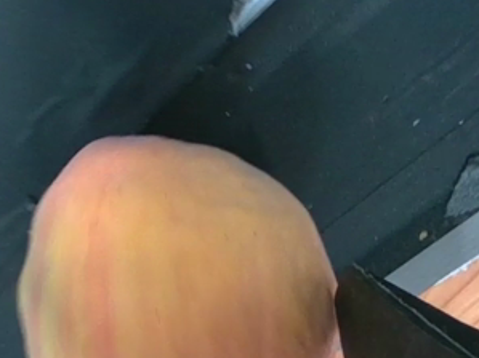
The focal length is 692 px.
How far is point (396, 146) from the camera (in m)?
0.18
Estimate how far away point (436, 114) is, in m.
0.18
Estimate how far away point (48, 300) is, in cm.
14.5
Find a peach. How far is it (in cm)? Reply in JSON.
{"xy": [186, 288], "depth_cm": 13.6}
